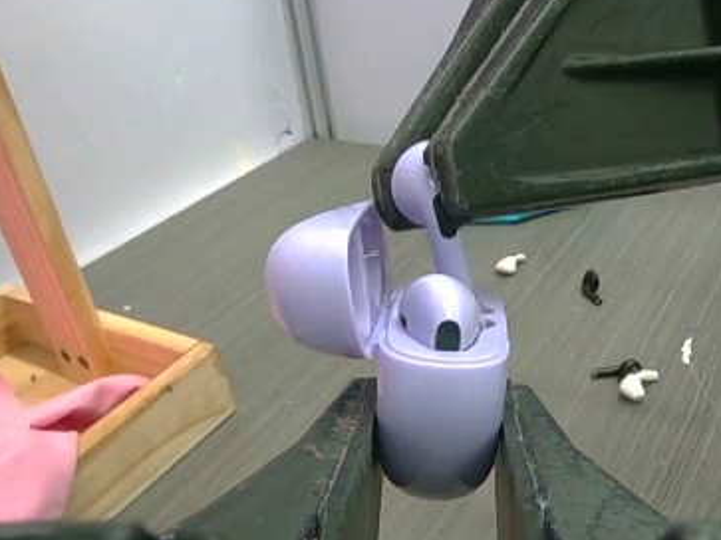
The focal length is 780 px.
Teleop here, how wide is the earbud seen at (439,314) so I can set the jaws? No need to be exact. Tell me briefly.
About 13 mm, judging by the image.
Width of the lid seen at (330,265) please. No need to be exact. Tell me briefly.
Somewhere near 20 mm.
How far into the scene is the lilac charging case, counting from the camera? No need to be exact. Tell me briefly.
About 113 mm from the camera.
